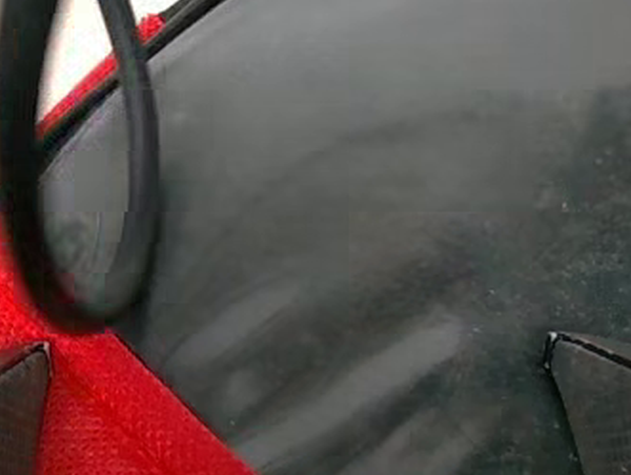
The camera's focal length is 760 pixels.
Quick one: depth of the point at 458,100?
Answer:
approximately 12.5 centimetres
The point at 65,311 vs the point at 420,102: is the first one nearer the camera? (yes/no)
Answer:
yes
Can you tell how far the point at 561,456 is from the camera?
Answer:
approximately 10.0 centimetres
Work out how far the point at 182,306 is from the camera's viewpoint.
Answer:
approximately 11.0 centimetres
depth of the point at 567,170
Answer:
approximately 12.0 centimetres
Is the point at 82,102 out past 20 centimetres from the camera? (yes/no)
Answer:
no
